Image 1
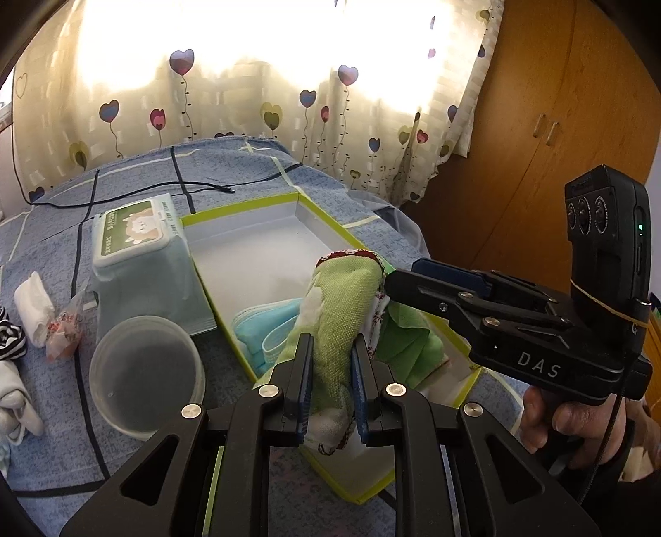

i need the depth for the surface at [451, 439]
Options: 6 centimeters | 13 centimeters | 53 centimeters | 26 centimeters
6 centimeters
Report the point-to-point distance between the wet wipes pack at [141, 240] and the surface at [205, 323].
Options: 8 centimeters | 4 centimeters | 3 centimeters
8 centimeters
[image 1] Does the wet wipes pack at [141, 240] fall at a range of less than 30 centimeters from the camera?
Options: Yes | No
Yes
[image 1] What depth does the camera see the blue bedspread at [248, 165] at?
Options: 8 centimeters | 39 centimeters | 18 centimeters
39 centimeters
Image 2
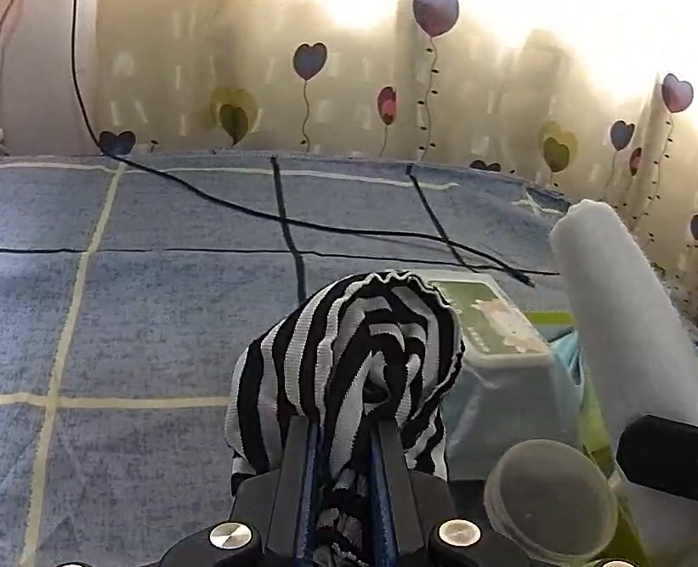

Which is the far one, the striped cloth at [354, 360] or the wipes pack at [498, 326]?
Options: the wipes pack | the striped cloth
the wipes pack
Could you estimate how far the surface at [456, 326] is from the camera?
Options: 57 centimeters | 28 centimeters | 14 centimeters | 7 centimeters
14 centimeters
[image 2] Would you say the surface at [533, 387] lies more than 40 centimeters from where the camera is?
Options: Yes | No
No
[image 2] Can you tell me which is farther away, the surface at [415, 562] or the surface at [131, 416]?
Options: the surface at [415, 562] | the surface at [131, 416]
the surface at [131, 416]
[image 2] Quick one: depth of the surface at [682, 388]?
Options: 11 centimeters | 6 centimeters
11 centimeters
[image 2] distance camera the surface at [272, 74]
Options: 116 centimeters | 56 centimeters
56 centimeters
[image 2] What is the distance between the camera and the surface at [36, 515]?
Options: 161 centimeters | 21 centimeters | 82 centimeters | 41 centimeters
21 centimeters
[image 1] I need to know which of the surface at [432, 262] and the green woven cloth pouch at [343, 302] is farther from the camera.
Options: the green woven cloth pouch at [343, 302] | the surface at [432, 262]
the surface at [432, 262]
